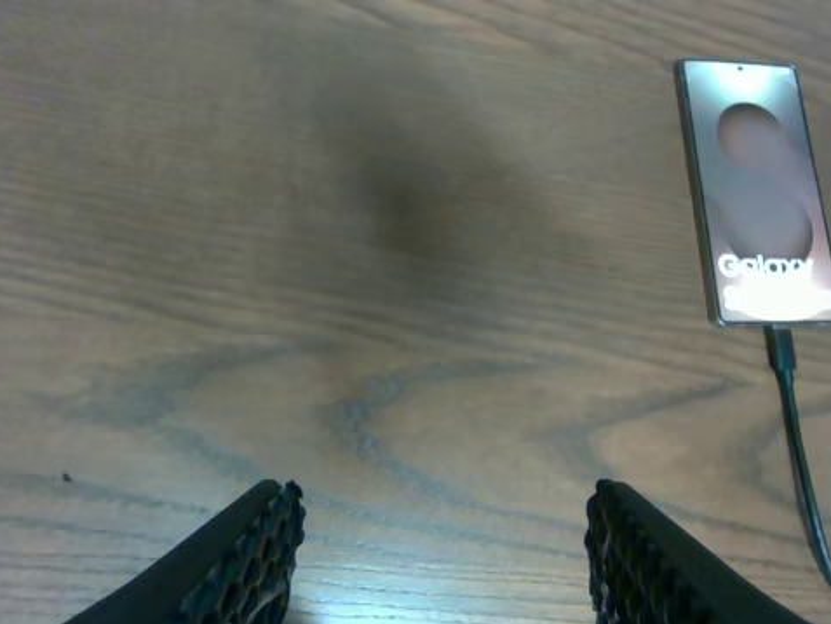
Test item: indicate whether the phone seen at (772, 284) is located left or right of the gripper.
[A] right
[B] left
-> [A] right
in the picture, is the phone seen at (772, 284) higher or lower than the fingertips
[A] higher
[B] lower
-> [A] higher
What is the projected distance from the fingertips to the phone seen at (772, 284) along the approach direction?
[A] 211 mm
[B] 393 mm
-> [A] 211 mm
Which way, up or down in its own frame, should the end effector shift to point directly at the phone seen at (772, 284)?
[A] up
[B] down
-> [B] down
